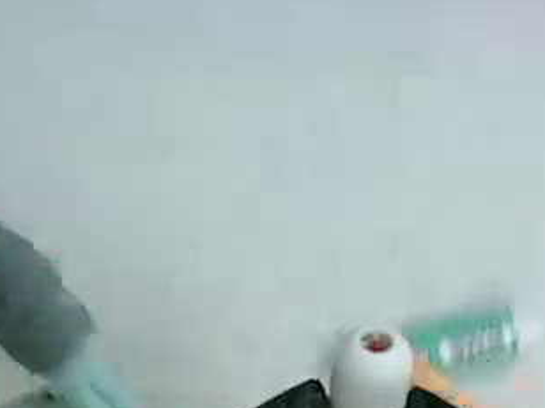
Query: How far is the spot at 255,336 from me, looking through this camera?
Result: The camera sees the spot at 255,336 at a depth of 32.9 centimeters.
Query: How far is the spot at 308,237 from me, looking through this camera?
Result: The camera sees the spot at 308,237 at a depth of 34.7 centimeters.
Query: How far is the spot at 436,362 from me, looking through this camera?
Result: The camera sees the spot at 436,362 at a depth of 31.2 centimeters.
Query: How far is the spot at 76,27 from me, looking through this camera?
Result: The camera sees the spot at 76,27 at a depth of 41.4 centimeters.
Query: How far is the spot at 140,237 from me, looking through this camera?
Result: The camera sees the spot at 140,237 at a depth of 35.8 centimeters.
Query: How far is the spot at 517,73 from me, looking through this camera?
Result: The camera sees the spot at 517,73 at a depth of 37.2 centimeters.
